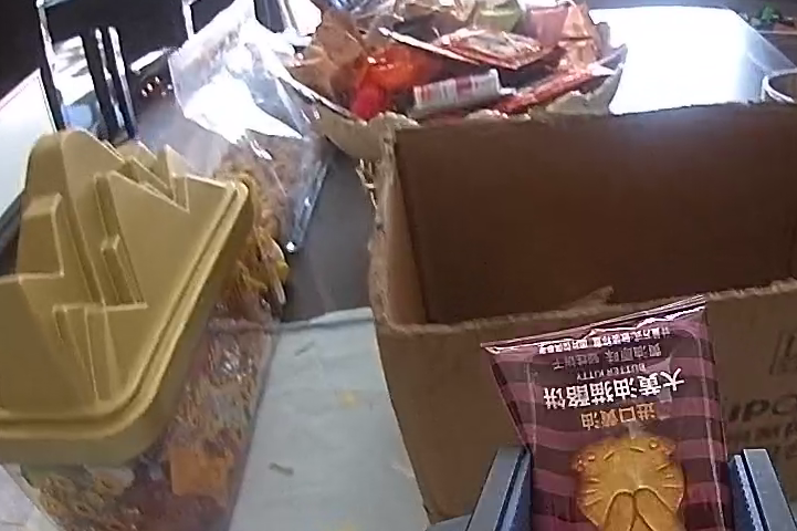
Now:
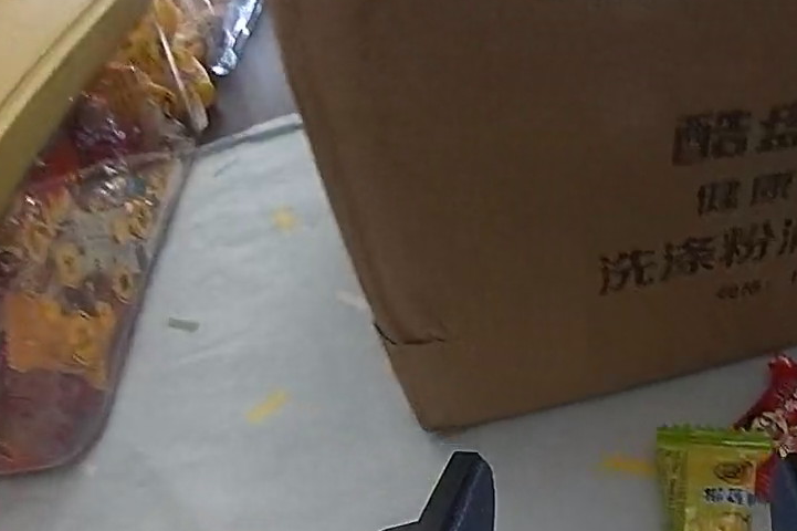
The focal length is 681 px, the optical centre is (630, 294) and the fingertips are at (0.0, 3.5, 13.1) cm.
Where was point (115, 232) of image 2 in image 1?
[233, 399]
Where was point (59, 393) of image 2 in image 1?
[197, 508]
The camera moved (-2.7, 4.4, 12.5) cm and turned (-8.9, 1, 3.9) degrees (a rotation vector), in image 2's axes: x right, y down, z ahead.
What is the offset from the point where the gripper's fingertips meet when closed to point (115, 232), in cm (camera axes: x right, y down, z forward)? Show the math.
In image 1: (233, 399)
Lens distortion: too large to triangulate
Depth by eye ≈ 20.0 cm
Right of the camera ≈ -19.2 cm
Down from the camera ≈ -2.3 cm
From the fingertips = (right, down, depth) − fingertips = (-19.2, -2.3, 20.0) − (0.0, 3.5, 13.1) = (-19.2, -5.8, 6.9) cm
Would closing now pinch that exact spot? no
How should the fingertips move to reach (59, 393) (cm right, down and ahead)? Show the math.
In image 1: (197, 508)
Lens distortion: too large to triangulate
Depth by eye ≈ 15.9 cm
Right of the camera ≈ -18.3 cm
Down from the camera ≈ 3.2 cm
From the fingertips = (right, down, depth) − fingertips = (-18.3, 3.2, 15.9) − (0.0, 3.5, 13.1) = (-18.3, -0.3, 2.8) cm
Would closing now pinch that exact spot? no
